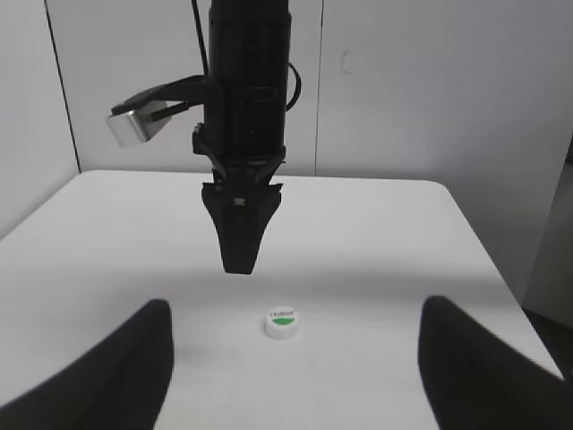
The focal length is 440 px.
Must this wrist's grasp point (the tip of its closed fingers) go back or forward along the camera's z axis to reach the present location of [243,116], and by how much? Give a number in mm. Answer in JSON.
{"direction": "forward", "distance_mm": 188}

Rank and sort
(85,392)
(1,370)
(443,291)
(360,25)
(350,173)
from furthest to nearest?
(350,173) > (360,25) > (443,291) > (1,370) > (85,392)

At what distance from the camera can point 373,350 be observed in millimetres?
391

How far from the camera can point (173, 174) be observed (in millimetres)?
717

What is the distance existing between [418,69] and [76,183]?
1.788ft

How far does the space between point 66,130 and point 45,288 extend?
1.045 ft

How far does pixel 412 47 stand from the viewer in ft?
2.100

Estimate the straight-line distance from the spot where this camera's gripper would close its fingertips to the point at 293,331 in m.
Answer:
0.293

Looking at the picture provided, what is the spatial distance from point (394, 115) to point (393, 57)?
0.281ft

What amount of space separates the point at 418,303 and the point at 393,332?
0.053m

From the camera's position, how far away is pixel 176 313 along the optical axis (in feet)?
1.416

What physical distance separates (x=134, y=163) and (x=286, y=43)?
0.503 meters

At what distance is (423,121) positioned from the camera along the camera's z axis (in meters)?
0.687

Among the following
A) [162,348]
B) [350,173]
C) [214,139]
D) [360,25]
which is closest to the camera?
[162,348]

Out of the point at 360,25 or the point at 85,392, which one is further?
the point at 360,25

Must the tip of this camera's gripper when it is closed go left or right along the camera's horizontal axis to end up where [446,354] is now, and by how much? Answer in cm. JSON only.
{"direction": "right", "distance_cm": 3.4}

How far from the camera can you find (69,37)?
647 millimetres

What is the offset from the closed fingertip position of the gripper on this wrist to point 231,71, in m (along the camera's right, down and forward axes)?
(-0.040, -0.122, 0.177)

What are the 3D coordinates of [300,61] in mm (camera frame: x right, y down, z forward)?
(20, -206, 654)

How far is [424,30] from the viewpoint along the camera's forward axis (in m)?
0.629

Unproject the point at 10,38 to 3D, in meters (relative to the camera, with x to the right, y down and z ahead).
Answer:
(-0.348, -0.203, 0.559)

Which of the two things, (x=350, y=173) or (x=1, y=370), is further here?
(x=350, y=173)

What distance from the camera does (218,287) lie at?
464 millimetres

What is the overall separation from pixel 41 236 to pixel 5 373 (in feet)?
0.730

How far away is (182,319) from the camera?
424 millimetres

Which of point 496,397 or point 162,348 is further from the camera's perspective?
point 162,348

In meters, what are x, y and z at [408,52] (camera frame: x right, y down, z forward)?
(0.177, -0.215, 0.643)
